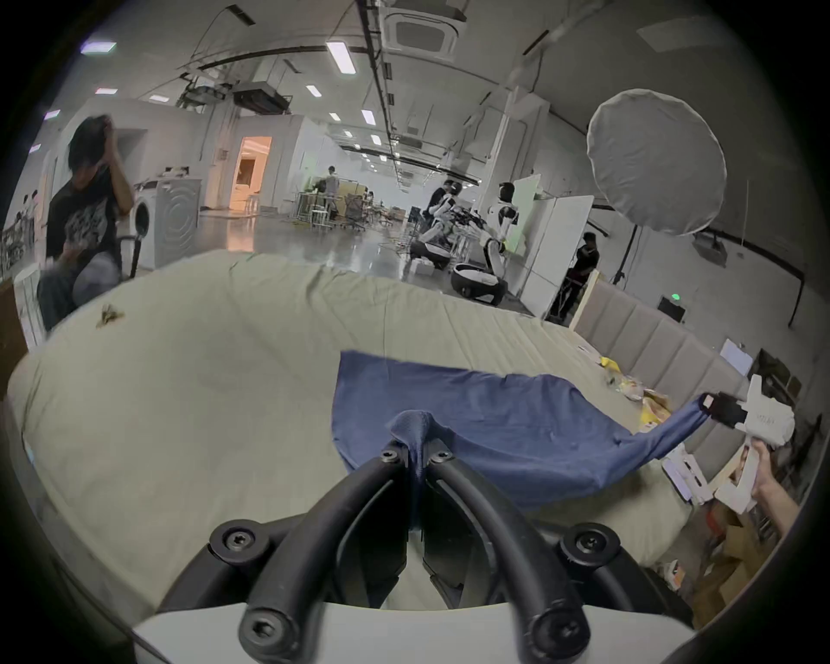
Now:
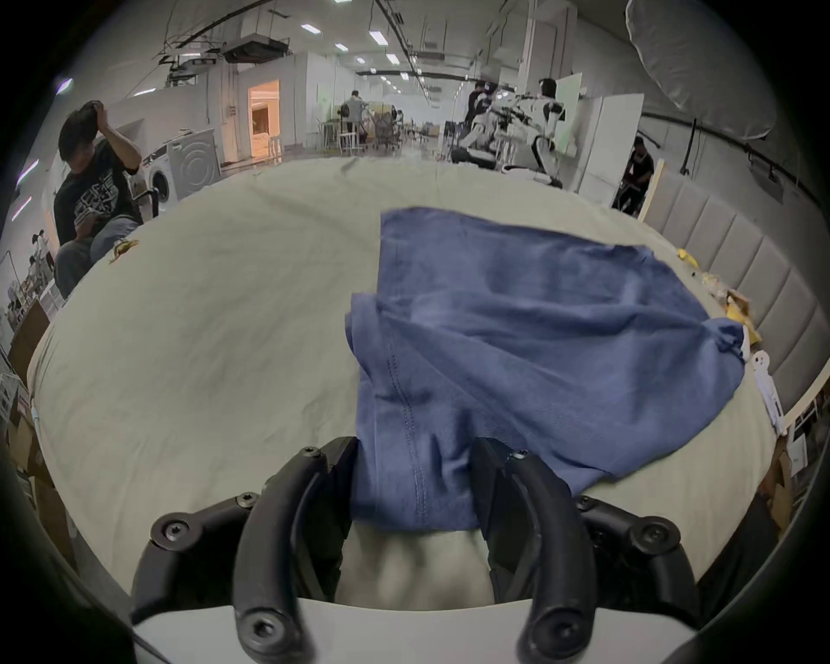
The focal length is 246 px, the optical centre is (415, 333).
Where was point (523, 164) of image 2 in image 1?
[474, 263]
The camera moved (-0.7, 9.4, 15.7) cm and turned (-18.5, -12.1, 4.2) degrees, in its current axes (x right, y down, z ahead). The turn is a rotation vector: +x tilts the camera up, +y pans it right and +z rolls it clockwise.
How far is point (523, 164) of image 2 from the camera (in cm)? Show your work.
In image 1: (474, 263)
Lens distortion: too large to triangulate
Depth ≈ 223.8 cm
